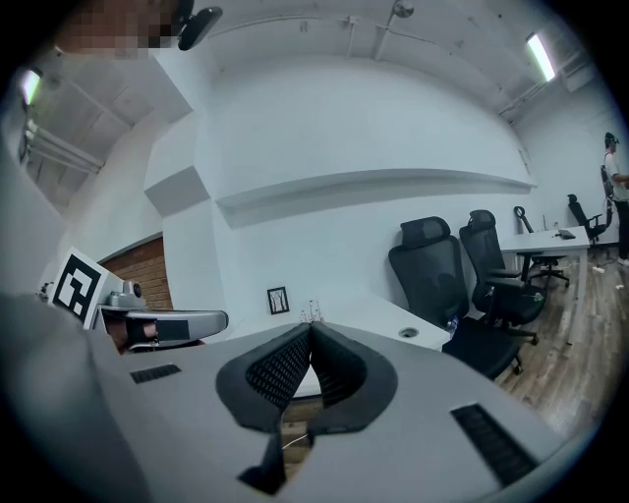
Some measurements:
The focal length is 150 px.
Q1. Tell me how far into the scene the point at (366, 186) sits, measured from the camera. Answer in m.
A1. 0.950 metres

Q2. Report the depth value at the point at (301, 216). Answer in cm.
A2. 92.0 centimetres

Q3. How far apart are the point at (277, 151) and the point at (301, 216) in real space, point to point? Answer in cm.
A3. 41.9 centimetres

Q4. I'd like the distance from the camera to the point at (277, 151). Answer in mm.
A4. 770 millimetres

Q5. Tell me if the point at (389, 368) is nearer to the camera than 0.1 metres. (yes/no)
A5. yes

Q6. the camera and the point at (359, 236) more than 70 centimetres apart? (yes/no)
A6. yes

